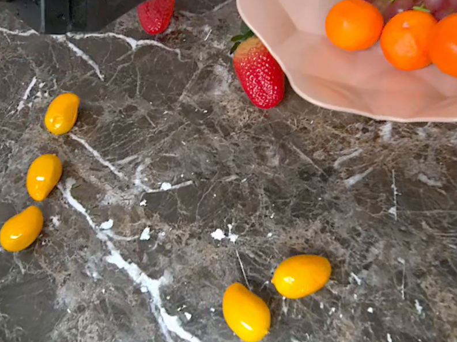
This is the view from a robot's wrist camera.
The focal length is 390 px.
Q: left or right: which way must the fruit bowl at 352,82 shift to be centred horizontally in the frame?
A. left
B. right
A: A. left
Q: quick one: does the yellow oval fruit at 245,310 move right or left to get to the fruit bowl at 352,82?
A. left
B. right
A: B. right
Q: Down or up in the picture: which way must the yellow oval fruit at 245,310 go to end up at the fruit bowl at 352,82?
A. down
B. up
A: B. up
